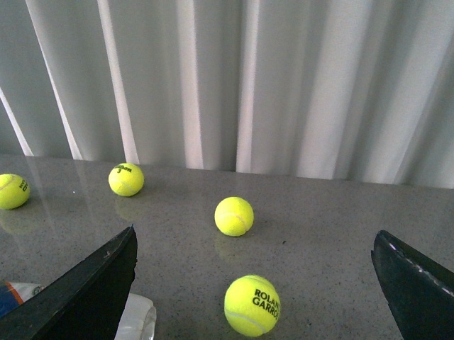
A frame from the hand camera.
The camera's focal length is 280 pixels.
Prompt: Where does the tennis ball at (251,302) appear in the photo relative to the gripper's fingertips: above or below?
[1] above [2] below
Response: [2]

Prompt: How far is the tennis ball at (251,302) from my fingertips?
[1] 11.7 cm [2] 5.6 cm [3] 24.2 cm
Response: [3]

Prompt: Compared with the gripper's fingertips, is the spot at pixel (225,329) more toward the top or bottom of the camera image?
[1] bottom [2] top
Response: [1]

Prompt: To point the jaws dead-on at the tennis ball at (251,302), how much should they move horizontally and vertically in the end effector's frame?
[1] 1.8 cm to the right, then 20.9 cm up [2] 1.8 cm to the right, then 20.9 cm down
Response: [2]

